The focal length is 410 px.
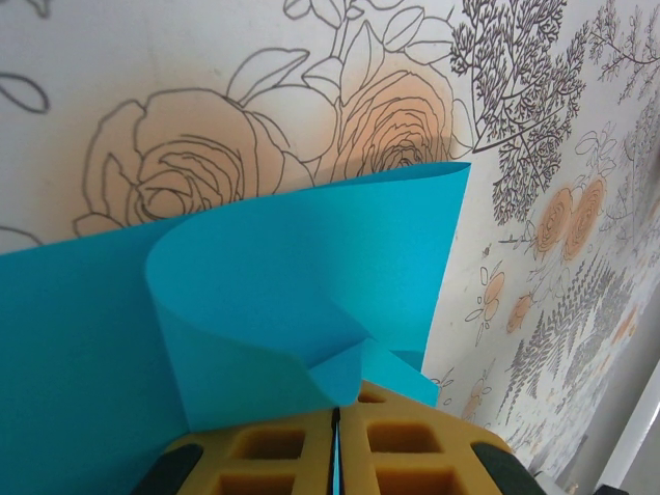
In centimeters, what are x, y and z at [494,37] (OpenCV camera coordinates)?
(3.5, -4.5, 8.7)

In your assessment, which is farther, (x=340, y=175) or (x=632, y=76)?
(x=632, y=76)

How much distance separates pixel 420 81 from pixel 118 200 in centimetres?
5.7

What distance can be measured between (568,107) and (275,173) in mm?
111

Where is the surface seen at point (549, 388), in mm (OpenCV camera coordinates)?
(150, 96, 279)

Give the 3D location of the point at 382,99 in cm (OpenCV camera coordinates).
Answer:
(0.9, -2.6, 7.1)

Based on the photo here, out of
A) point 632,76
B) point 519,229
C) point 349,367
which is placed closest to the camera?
point 349,367

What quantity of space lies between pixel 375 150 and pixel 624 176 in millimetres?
196

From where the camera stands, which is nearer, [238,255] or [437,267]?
[238,255]

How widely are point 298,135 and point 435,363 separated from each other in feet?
0.306

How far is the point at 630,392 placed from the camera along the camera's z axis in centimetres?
63.7

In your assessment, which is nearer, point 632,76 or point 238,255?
point 238,255

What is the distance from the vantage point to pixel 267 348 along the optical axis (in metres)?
0.075

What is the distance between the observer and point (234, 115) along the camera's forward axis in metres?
0.054

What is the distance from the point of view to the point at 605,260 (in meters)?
0.251

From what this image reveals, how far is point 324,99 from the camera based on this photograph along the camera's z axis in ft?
0.205

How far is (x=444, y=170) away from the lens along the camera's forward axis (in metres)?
0.086

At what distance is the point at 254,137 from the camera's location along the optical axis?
57 millimetres

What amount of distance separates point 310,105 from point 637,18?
0.146 metres

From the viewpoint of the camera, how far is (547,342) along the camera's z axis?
225mm

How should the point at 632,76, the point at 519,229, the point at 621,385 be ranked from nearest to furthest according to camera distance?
the point at 519,229
the point at 632,76
the point at 621,385

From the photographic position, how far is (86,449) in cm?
6.0
